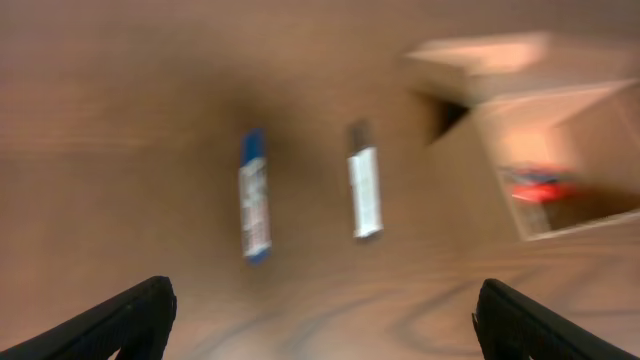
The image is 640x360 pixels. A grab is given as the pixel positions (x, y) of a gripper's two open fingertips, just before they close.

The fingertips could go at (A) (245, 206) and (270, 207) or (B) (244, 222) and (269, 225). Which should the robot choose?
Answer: A

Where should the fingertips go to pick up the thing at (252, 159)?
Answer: [[238, 181], [273, 179]]

